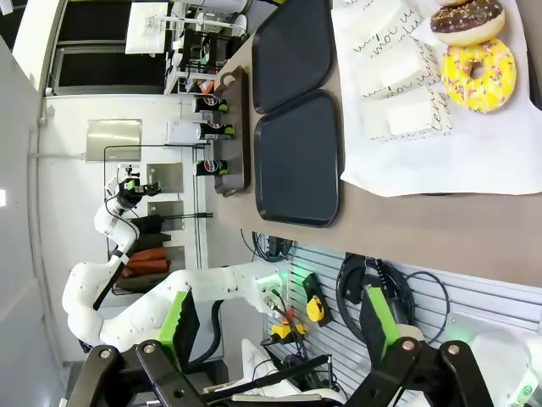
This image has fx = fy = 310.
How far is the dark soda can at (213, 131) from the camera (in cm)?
99.9
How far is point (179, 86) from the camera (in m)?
3.66
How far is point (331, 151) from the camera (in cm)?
55.2
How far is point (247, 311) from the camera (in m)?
3.25
